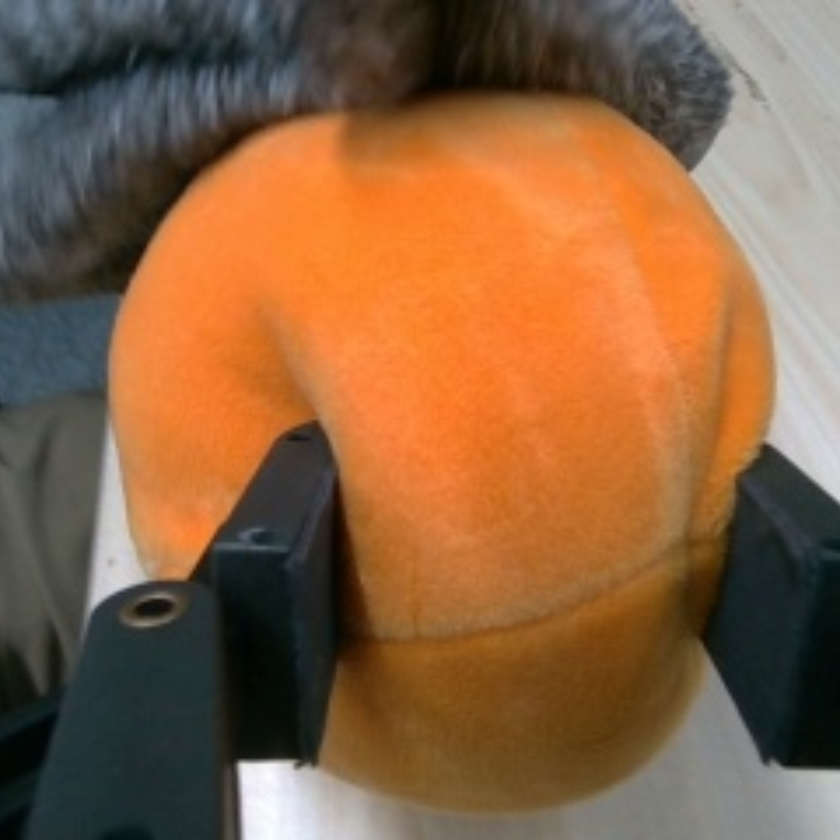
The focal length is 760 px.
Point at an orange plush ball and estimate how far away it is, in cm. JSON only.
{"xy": [470, 404], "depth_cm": 7.7}
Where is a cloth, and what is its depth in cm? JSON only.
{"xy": [225, 89], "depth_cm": 11.0}
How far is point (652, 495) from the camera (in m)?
0.08
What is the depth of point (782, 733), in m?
0.07
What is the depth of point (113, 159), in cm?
11.7
